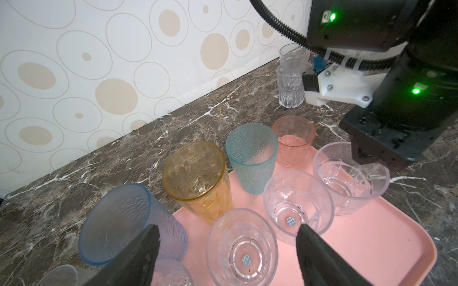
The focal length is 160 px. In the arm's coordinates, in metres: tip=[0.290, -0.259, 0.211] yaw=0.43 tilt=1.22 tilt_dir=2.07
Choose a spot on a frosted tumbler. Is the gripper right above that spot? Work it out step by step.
Frosted tumbler: at (127, 209)
Where the gripper would land: (249, 276)
Error right in the picture ≈ -0.141 m
Error up in the picture ≈ 0.056 m
Picture right, in the arm's axes = (cos(yaw), sin(yaw)) = (cos(0.43), sin(0.43)) = (0.909, 0.417)
Picture up, in the arm's axes = (-sin(yaw), cos(yaw)) = (-0.417, 0.909)
Move = error right × picture right + error up × picture up = -0.141 × (0.909, 0.417) + 0.056 × (-0.417, 0.909) = (-0.152, -0.008) m
Goal = tip + move = (0.290, -0.259) + (-0.152, -0.008) = (0.138, -0.267) m
Distance to move = √((-0.152)² + (-0.008)²) = 0.152 m
Lined up (within 0.02 m)? 0.152 ≥ 0.02, so no
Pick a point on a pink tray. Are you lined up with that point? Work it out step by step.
Pink tray: at (385, 245)
Where the gripper would land: (249, 276)
Error right in the picture ≈ 0.197 m
Error up in the picture ≈ 0.027 m
Picture right, in the arm's axes = (cos(yaw), sin(yaw)) = (cos(0.43), sin(0.43)) = (0.909, 0.417)
Picture up, in the arm's axes = (-sin(yaw), cos(yaw)) = (-0.417, 0.909)
Move = error right × picture right + error up × picture up = 0.197 × (0.909, 0.417) + 0.027 × (-0.417, 0.909) = (0.168, 0.107) m
Goal = tip + move = (0.290, -0.259) + (0.168, 0.107) = (0.458, -0.152) m
Distance to move = √(0.168² + 0.107²) = 0.199 m
Lined up (within 0.02 m)? 0.199 ≥ 0.02, so no
